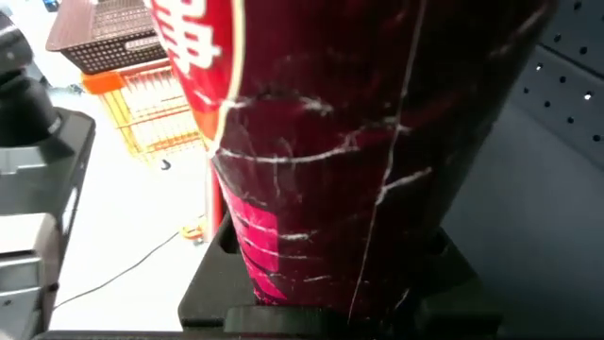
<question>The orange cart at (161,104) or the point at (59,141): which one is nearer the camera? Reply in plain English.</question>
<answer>Of the orange cart at (161,104) and the point at (59,141), the shallower in depth is the point at (59,141).</answer>
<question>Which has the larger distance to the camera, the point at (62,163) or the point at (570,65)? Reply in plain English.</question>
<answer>Of the point at (62,163) and the point at (570,65), the one with the larger depth is the point at (62,163).</answer>
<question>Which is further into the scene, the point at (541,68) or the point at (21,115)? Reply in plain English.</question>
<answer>Of the point at (541,68) and the point at (21,115), the camera is farther from the point at (21,115).</answer>
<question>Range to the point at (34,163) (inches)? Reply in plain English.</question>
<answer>As far as I can tell, the point at (34,163) is 15.6 inches from the camera.</answer>
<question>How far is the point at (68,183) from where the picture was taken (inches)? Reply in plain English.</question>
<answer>The point at (68,183) has a depth from the camera of 15.7 inches.</answer>
